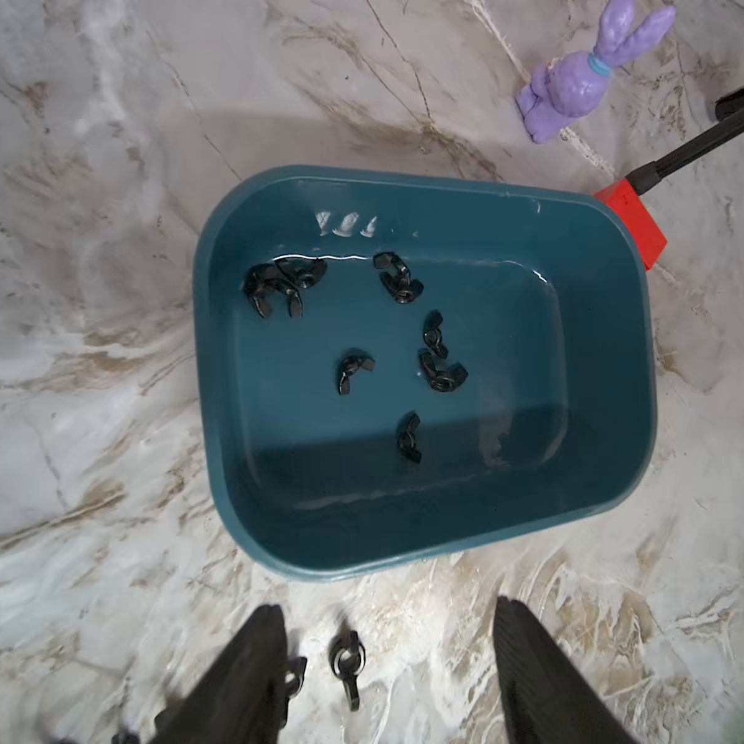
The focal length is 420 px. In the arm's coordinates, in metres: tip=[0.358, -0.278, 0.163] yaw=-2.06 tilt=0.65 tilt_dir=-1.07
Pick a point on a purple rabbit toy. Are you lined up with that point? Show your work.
Purple rabbit toy: pixel (562, 94)
Spot straight below the gripper: (291, 503)
Error right in the image ~ 0.152 m
Error up in the image ~ 0.227 m
Image right, in the arm's axes = (cos(yaw), sin(yaw)) = (cos(-2.06), sin(-2.06)) = (-0.470, -0.883)
Image up, in the arm's axes = (-sin(yaw), cos(yaw)) = (0.883, -0.470)
Move = error right * image right + error up * image up = 0.152 * (-0.470, -0.883) + 0.227 * (0.883, -0.470) = (0.129, -0.241) m
Goal = tip + move = (0.358, -0.278) + (0.129, -0.241) = (0.487, -0.519) m
Distance to move = sqrt(0.129**2 + (-0.241)**2) = 0.273 m
Lined up (within 0.02 m)? 0.273 >= 0.02, so no
